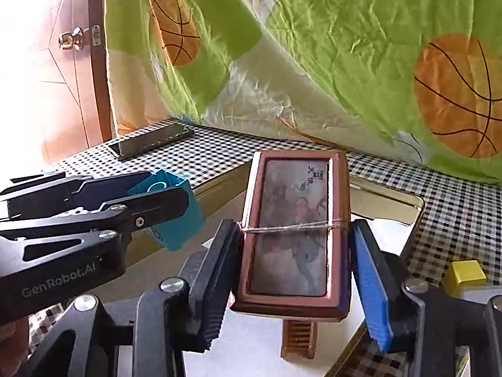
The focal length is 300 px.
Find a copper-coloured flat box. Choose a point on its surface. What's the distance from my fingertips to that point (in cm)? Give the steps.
Where the fingertips would meet: at (294, 232), depth ≈ 12.9 cm
Copper-coloured flat box: at (294, 233), depth ≈ 10.9 cm
Forward = object depth - fingertip depth = 10.9 - 12.9 = -2.0 cm
Right of the fingertips ≈ 0.0 cm
Down from the fingertips ≈ -0.5 cm
Total distance = sqrt(forward^2 + right^2 + down^2) = sqrt((-2.0)^2 + 0.0^2 + (-0.5)^2) = 2.1 cm
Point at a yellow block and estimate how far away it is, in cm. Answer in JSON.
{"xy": [465, 275], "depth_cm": 20.5}
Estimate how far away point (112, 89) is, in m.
0.618
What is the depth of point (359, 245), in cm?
10.1
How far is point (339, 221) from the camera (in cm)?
11.2
